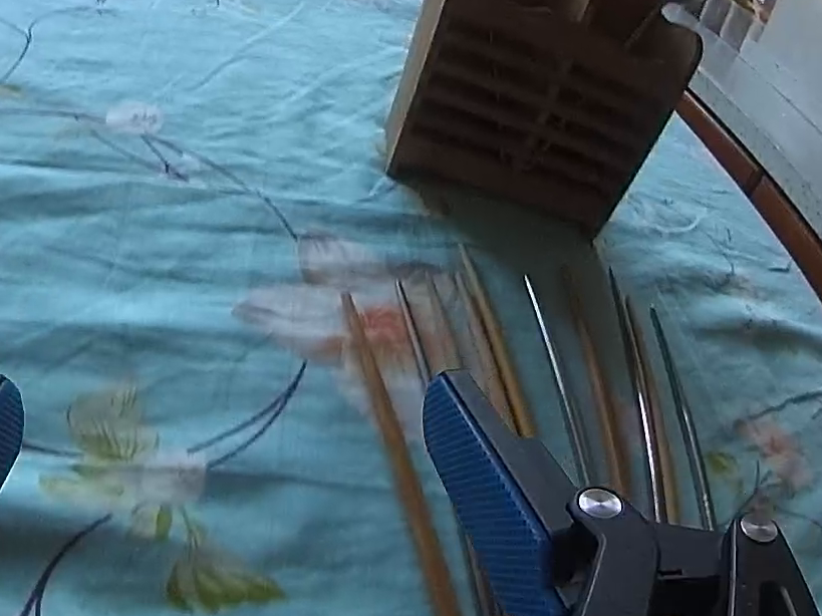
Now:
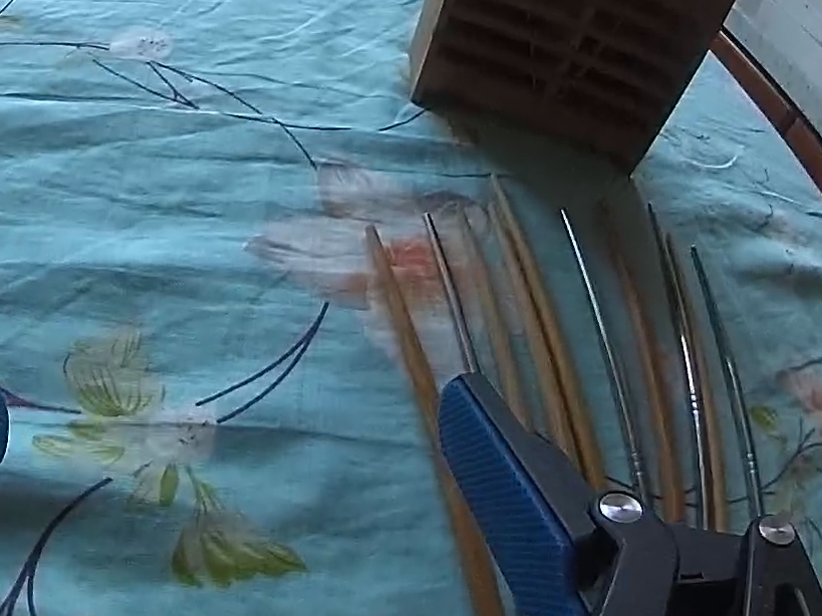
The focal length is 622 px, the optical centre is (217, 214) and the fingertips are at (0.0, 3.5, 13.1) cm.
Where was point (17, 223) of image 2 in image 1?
[22, 283]
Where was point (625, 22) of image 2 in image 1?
[589, 99]
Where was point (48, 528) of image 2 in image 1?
[54, 558]
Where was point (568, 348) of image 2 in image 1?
[528, 403]
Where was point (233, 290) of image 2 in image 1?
[220, 350]
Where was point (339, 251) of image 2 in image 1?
[317, 316]
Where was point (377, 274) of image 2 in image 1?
[351, 336]
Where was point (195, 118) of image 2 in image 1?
[185, 191]
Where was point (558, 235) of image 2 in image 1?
[521, 299]
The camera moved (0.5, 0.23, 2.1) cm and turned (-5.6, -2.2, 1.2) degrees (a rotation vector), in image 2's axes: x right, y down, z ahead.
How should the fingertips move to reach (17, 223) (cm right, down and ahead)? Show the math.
Same point in image 1: (22, 283)
Lens distortion: small
Without the rotation = (22, 283) rotated by (5.6, 2.2, -1.2) degrees = (50, 225)
Parallax in x = 50 − 17 = 33 px
Pixels from centre = 50 − 217 = -167 px
Depth = (focal length × move right − pixels from centre × move ahead) ÷ parallax = (622 × 0.5 − (-167) × 2.1) ÷ 33 = (311 − (-350.7)) ÷ 33 = 661.7 ÷ 33 = 20.1 cm
Right of the camera ≈ -6.7 cm
Down from the camera ≈ 0.3 cm
From the fingertips = (right, down, depth) − fingertips = (-6.7, 0.3, 20.1) − (0.0, 3.5, 13.1) = (-6.7, -3.2, 7.0) cm
Is that point where the fingertips would close? no
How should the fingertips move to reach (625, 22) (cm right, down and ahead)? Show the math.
Same point in image 1: (589, 99)
Lens distortion: too large to triangulate
Depth by eye ≈ 23.7 cm
Right of the camera ≈ 19.4 cm
Down from the camera ≈ -9.1 cm
From the fingertips = (right, down, depth) − fingertips = (19.4, -9.1, 23.7) − (0.0, 3.5, 13.1) = (19.4, -12.6, 10.6) cm
Is that point where the fingertips would close? no
